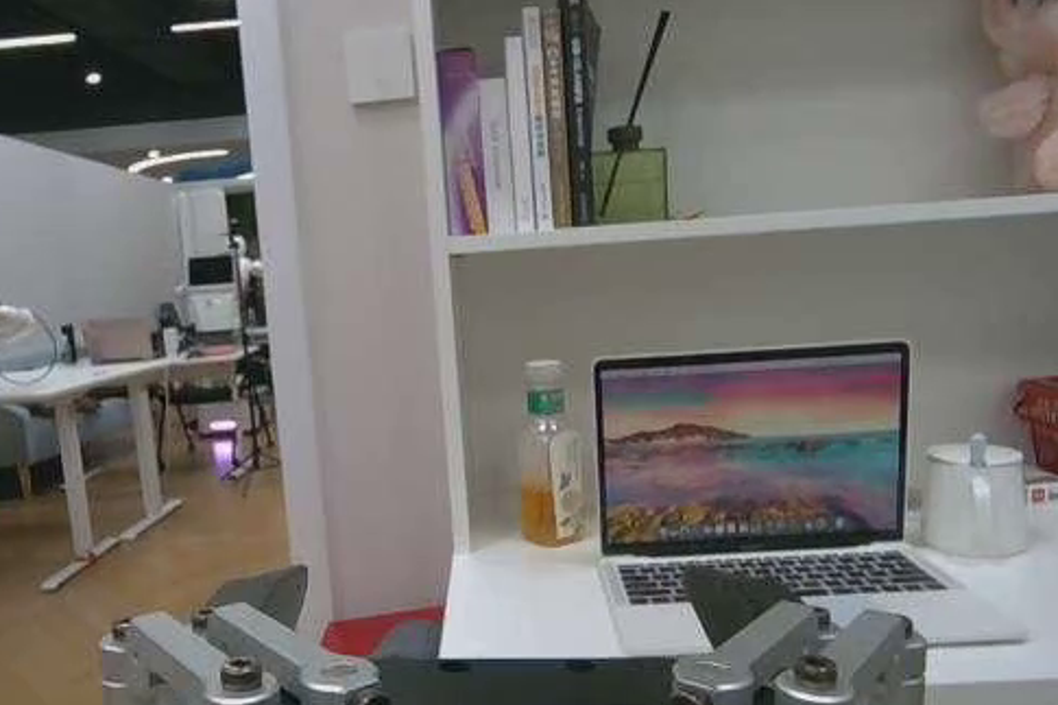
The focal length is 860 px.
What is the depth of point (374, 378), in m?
1.178
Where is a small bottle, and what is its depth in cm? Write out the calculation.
Position in the image: (550, 450)
Opposite edges: (546, 360), (554, 543)
Span in the image = √((554 − 546)² + (543 − 360)²) = 183 px
Real span ≈ 20.2 cm
Depth = focal length × real span / span in the image = 860 × 20.2 / 183 = 94.9 cm
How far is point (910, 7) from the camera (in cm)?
107.3
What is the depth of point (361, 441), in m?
1.191
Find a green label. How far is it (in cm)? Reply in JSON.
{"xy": [546, 402], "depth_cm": 93.8}
